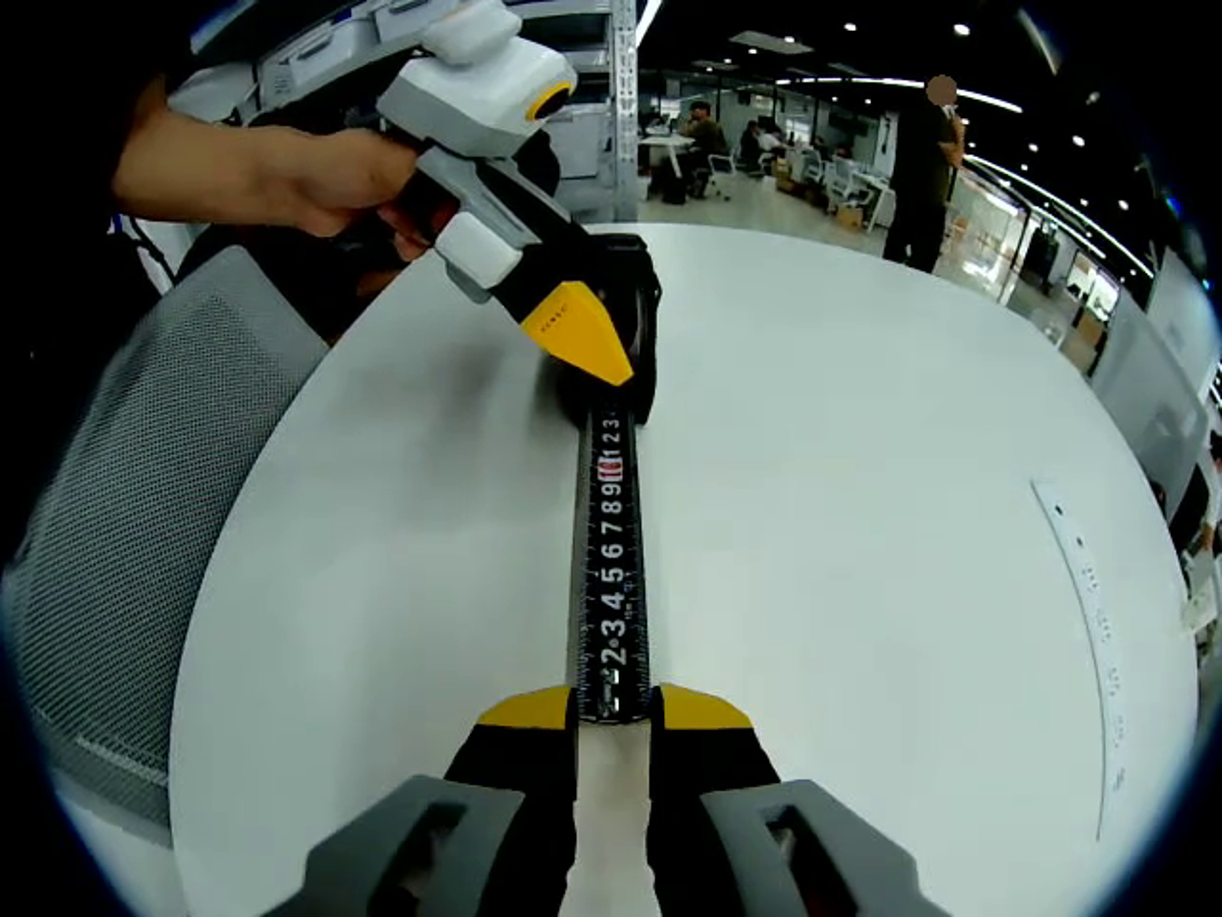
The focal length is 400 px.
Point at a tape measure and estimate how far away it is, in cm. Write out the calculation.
Pixel: (608, 549)
Opposite edges: (575, 561), (642, 561)
Size in pixels = 642 − 575 = 67 px
Physical size ≈ 2.3 cm
Depth = focal length × physical size / size in pixels = 400 × 2.3 / 67 = 13.7 cm
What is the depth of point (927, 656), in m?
0.128
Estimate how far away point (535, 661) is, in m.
0.138
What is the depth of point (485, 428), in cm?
21.5
